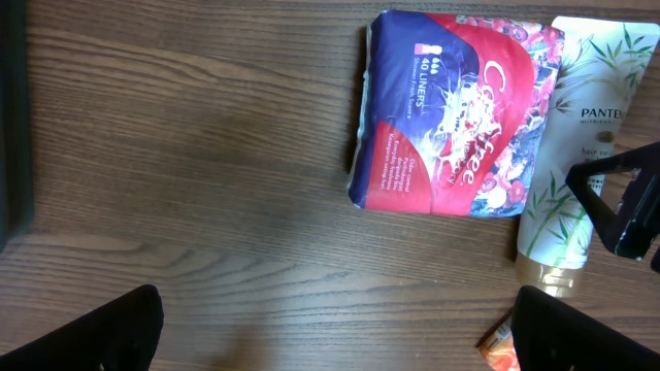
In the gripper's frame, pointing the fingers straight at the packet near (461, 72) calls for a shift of 8 cm to the right and 4 cm up.
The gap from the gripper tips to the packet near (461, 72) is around 17 cm.
